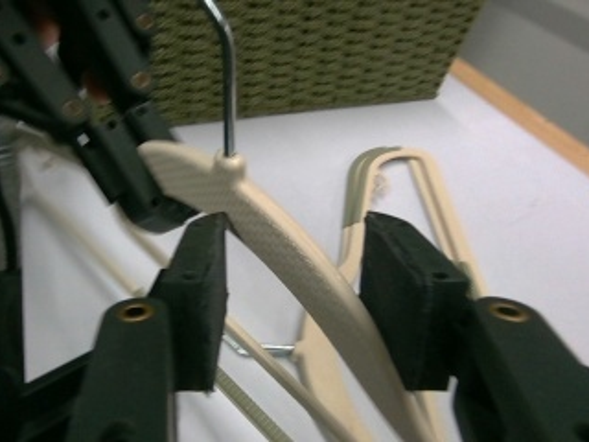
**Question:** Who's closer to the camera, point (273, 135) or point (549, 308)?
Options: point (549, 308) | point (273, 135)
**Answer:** point (549, 308)

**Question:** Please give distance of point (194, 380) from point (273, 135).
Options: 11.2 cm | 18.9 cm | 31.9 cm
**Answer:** 31.9 cm

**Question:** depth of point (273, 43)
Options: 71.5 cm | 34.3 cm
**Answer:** 34.3 cm

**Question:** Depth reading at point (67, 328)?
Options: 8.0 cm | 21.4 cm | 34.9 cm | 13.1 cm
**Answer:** 21.4 cm

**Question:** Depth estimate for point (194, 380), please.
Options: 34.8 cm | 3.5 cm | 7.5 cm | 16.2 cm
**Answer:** 7.5 cm

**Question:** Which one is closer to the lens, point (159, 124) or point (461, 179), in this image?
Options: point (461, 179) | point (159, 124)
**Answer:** point (159, 124)

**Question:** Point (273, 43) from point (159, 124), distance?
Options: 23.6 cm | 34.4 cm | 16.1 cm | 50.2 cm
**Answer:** 23.6 cm

